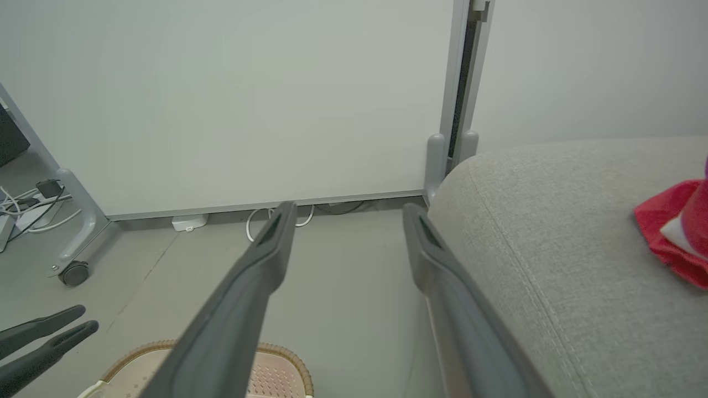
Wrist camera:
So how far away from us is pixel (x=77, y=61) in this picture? Roughly 517 millimeters
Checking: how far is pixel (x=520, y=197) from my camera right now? Roughly 273 millimeters
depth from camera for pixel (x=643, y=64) Roughly 538 millimeters
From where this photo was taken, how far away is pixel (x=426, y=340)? Roughly 503 millimeters
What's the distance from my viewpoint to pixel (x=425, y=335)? Roughly 511 millimeters
